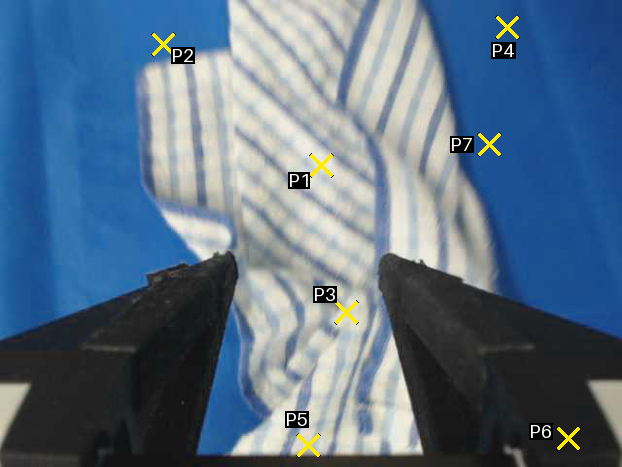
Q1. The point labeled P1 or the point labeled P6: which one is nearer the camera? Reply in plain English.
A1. It looks like the point labeled P6 is nearer.

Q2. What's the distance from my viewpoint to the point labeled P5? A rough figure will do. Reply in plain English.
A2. Its depth is about 29 cm.

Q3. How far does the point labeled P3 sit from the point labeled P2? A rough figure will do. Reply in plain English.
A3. It's about 18 cm.

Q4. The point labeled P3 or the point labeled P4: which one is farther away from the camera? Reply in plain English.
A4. The point labeled P4 lies farther out.

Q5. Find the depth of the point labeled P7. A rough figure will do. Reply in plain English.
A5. The camera is 33 cm from the point labeled P7.

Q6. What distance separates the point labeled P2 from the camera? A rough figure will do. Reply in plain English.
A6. The camera is 34 cm from the point labeled P2.

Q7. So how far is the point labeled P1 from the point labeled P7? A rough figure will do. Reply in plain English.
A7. That's roughly 9 cm.

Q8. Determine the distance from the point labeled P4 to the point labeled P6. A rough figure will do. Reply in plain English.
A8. I get 32 cm.

